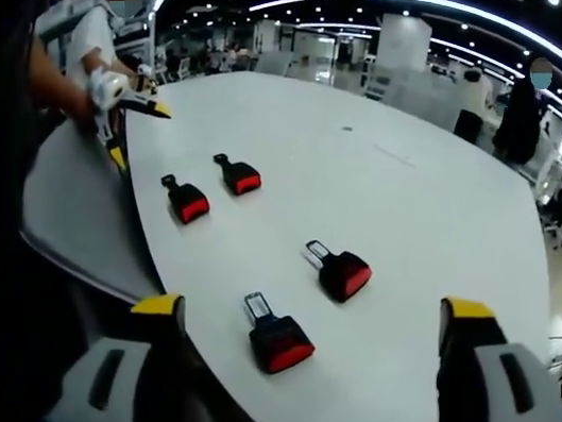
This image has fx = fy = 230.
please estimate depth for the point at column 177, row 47 Approx. 402 centimetres.
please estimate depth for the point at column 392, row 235 Approx. 32 centimetres.
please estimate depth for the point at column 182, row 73 Approx. 402 centimetres.
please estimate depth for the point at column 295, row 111 Approx. 78 centimetres.
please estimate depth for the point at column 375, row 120 Approx. 79 centimetres.
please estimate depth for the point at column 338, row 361 Approx. 19 centimetres.
